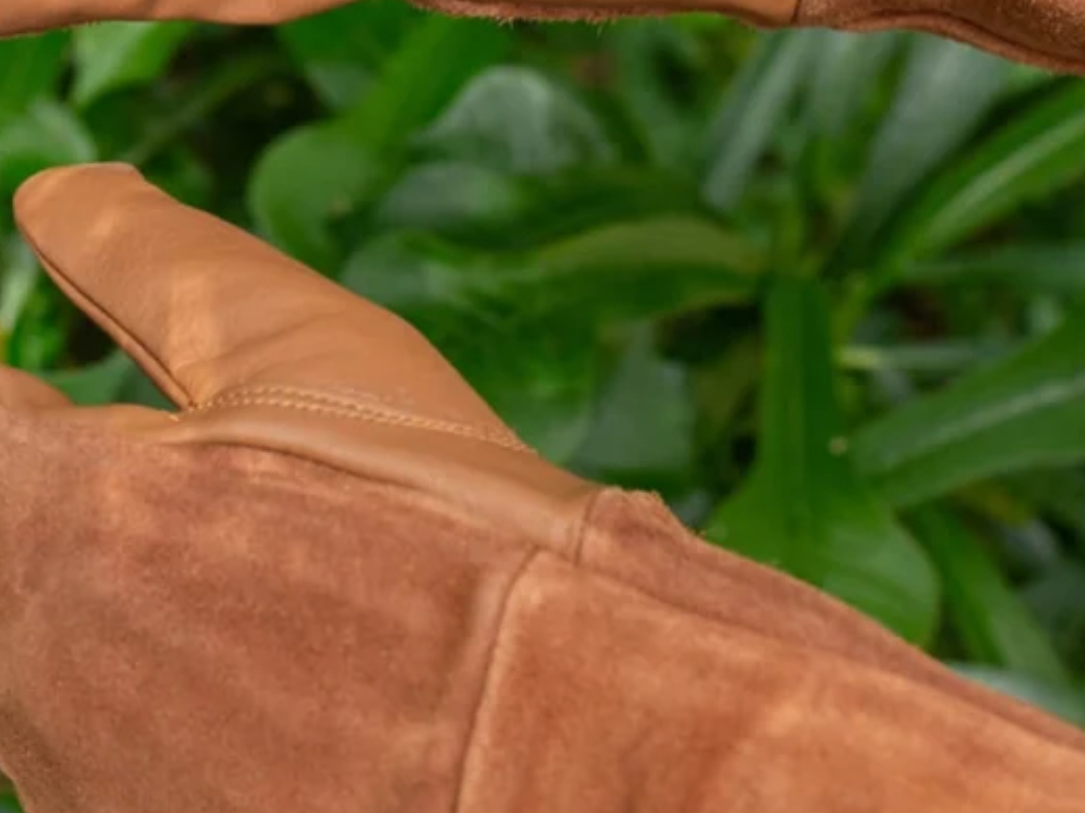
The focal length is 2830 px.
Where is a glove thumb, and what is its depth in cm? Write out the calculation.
Location: (277, 348)
Endpoints: (19, 198), (572, 520)
Apparent size = √((572 - 19)² + (520 - 198)²) = 640 px
True size ≈ 11.2 cm
Distance = focal length · true size / apparent size = 2830 · 11.2 / 640 = 49.5 cm
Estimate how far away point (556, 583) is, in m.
0.453
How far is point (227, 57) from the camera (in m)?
0.724
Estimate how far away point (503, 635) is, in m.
0.450
